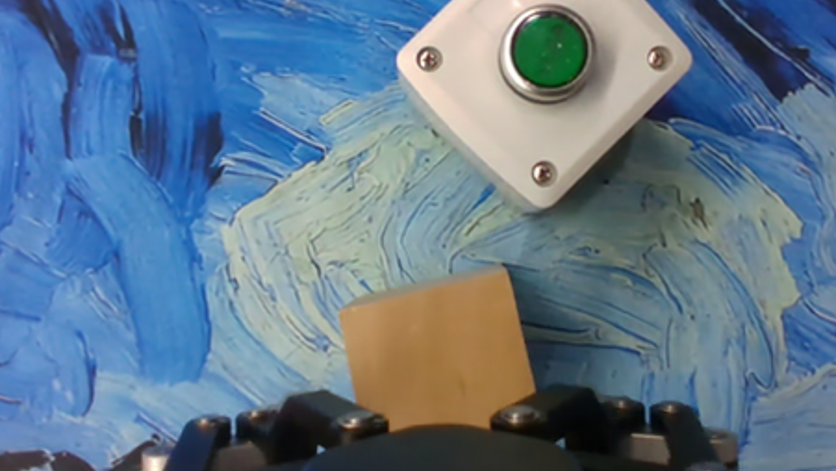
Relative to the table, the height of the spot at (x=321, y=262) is 0.0 cm.
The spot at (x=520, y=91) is 7.8 cm above the table.
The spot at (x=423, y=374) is 6.1 cm above the table.
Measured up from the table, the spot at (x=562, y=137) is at 7.2 cm.
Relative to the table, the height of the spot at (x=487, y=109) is 7.2 cm.
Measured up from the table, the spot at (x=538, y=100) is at 7.7 cm.
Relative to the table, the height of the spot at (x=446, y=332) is 6.0 cm.
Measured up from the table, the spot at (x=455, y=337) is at 6.0 cm.
